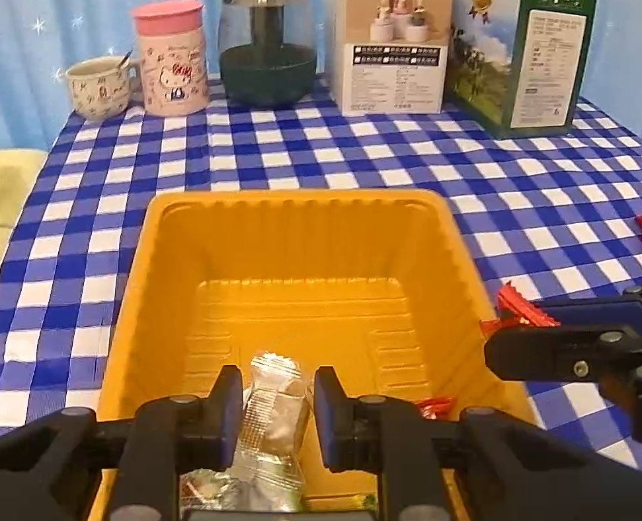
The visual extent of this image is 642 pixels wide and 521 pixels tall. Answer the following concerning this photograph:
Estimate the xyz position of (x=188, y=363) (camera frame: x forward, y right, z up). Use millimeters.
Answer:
(312, -87, -68)

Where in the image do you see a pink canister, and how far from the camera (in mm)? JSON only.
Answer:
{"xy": [170, 58], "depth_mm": 542}

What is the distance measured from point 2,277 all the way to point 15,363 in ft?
0.327

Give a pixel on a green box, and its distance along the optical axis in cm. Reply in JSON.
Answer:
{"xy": [519, 51], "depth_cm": 49.2}

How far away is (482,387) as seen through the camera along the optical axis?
0.256 metres

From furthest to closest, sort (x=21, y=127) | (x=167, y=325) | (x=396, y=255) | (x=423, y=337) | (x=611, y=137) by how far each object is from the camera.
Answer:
(x=21, y=127)
(x=611, y=137)
(x=396, y=255)
(x=423, y=337)
(x=167, y=325)

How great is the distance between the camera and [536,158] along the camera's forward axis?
537mm

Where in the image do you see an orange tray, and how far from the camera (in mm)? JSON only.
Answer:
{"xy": [294, 236], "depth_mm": 358}

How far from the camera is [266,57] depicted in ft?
1.894

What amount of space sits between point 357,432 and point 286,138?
479 mm

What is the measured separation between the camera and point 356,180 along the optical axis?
1.578ft

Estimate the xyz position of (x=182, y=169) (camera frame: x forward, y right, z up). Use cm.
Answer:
(48.3, -14.0, 9.4)

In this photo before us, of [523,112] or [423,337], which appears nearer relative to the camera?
[423,337]

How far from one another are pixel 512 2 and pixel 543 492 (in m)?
0.541

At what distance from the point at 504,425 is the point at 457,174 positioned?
1.443ft

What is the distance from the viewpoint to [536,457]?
0.263 feet

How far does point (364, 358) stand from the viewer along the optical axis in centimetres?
32.6

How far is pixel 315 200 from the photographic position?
1.137 ft

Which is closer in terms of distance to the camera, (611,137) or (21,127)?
(611,137)

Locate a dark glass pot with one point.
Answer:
[269, 41]

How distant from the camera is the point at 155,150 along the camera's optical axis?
0.514 meters

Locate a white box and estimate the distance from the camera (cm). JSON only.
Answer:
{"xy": [390, 38], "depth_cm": 53.9}

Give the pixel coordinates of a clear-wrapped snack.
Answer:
[272,415]
